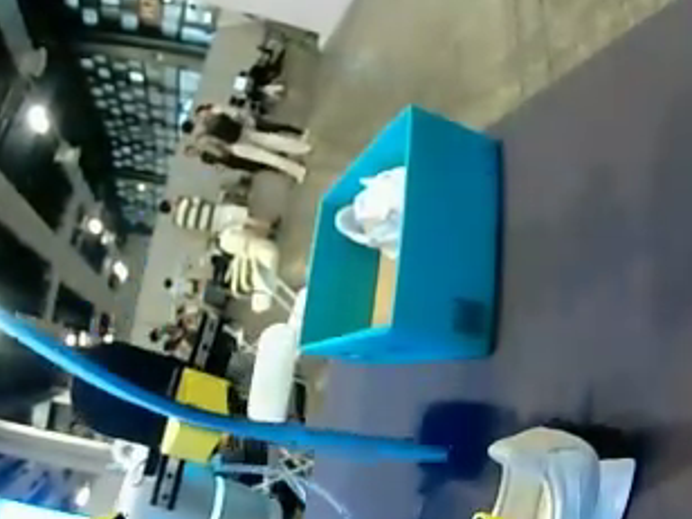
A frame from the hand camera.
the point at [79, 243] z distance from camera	6.7 metres.
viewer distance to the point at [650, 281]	0.4 metres.
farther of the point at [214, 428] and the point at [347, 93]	The point at [347, 93].
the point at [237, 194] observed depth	6.4 metres.
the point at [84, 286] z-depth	6.6 metres.
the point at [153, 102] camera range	6.9 metres.
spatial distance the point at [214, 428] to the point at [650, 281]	0.4 metres.
